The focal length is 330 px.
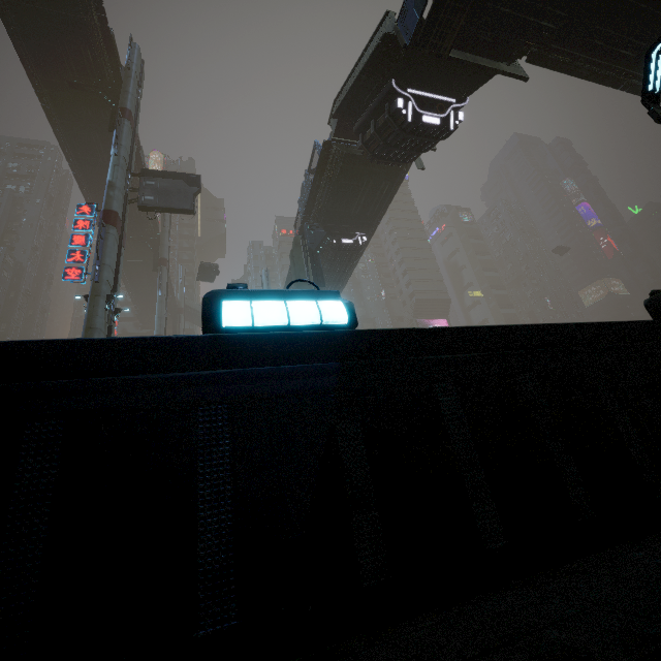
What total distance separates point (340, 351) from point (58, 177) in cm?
9484

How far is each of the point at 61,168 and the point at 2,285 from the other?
36.9 m

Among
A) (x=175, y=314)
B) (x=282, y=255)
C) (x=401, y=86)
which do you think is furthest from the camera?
(x=282, y=255)

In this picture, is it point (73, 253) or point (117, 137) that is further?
point (117, 137)

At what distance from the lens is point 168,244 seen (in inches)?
1474

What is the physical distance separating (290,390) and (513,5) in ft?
51.2

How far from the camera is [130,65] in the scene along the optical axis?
23500 mm

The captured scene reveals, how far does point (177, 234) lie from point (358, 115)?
5571 cm

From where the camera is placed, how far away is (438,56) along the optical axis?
11672mm

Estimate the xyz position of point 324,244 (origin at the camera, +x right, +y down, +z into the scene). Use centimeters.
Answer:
(-38, -577, 2212)

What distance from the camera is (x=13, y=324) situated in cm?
5369

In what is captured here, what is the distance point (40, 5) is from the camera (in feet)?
64.4

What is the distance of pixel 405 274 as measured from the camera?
74.3 metres

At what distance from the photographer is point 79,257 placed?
1684cm

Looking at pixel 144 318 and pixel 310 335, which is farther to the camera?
pixel 144 318

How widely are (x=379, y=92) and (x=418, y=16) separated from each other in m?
4.14

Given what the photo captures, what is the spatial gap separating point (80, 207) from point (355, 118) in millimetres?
15568

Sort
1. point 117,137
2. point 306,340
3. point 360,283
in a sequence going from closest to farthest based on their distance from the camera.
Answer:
point 306,340
point 117,137
point 360,283

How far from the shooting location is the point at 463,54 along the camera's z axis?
1212cm

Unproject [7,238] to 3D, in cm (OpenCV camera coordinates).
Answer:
(-5734, -1642, 5872)

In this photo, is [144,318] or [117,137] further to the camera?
[144,318]

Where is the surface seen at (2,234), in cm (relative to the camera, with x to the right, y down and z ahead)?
(-5817, -1695, 5862)

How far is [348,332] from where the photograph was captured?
2.92 m
